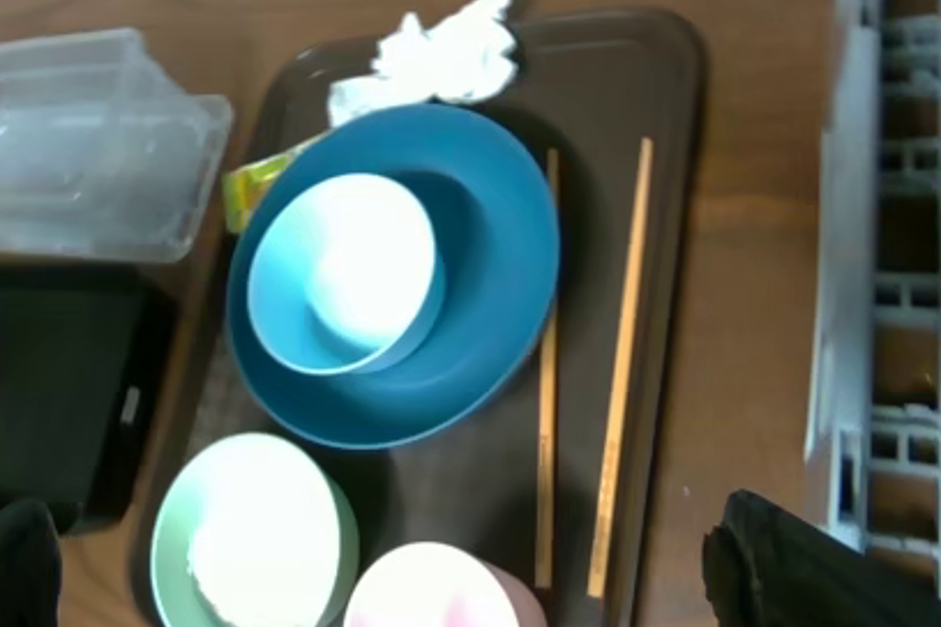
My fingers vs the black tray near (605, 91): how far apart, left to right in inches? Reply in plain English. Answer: 5.3 in right to line up with the black tray near (605, 91).
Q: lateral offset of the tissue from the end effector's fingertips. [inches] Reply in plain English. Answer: 1.8 in right.
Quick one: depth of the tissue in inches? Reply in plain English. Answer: Approximately 18.4 in.
